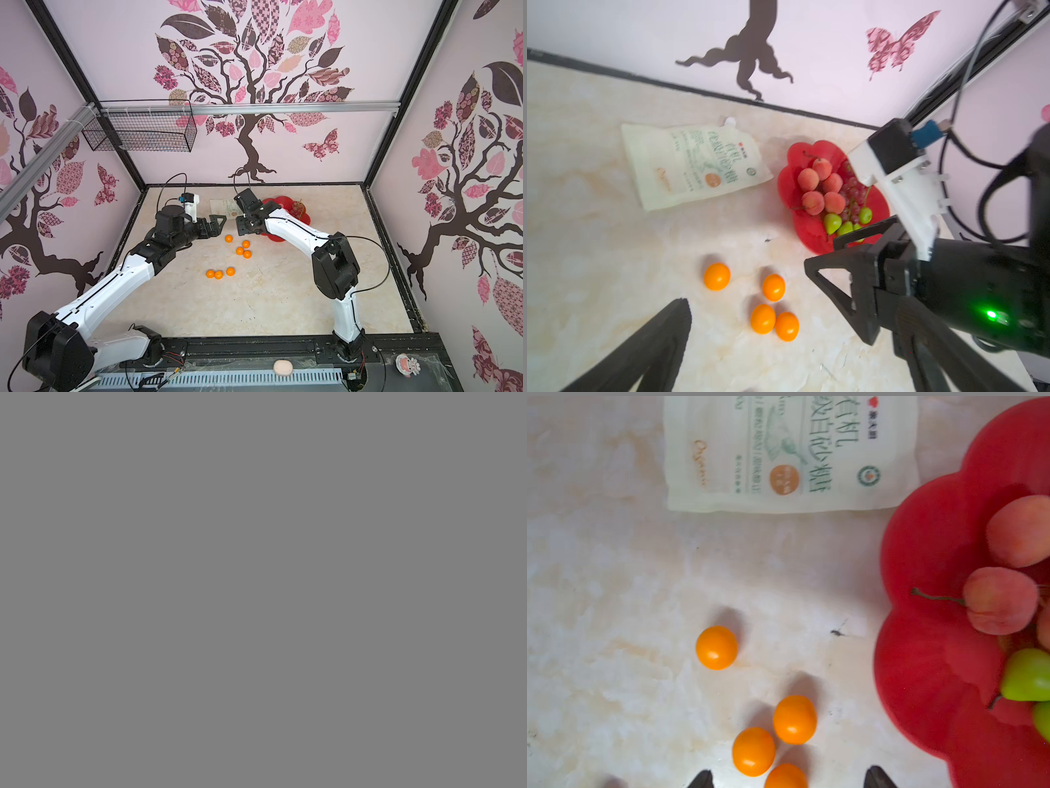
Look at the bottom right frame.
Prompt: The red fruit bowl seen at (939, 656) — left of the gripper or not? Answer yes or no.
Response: No

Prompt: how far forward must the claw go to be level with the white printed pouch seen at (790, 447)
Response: Approx. 21.0 centimeters.

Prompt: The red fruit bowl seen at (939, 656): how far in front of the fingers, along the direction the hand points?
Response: 10.9 centimeters forward.

